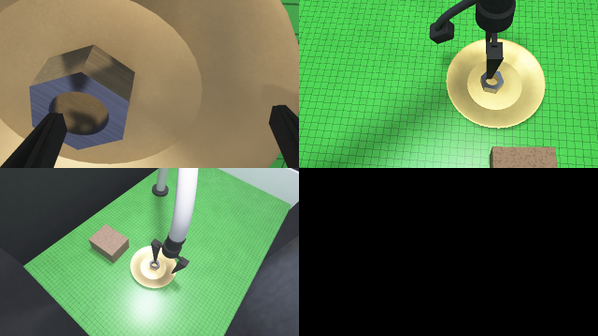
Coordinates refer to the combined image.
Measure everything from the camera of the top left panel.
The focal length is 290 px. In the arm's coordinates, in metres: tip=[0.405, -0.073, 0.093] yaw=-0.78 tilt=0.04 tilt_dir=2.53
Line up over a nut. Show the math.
Nut: at (90, 79)
Where the gripper would land: (170, 70)
Error right in the picture ≈ -0.030 m
Error up in the picture ≈ 0.011 m, after correcting for the viewing angle (in raw pixels, the point is below the landing spot)
Picture right, in the arm's axes = (cos(yaw), sin(yaw)) = (cos(-0.78), sin(-0.78)) = (0.711, -0.703)
Picture up, in the arm's axes = (-sin(yaw), cos(yaw)) = (0.703, 0.711)
Move = error right × picture right + error up × picture up = -0.030 × (0.711, -0.703) + 0.011 × (0.703, 0.711) = (-0.014, 0.029) m
New position = tip + move = (0.405, -0.073) + (-0.014, 0.029) = (0.391, -0.044) m
Distance to move = √((-0.014)² + 0.029²) = 0.032 m
Lined up to begin with (within 0.02 m)? 0.032 ≥ 0.02, so no
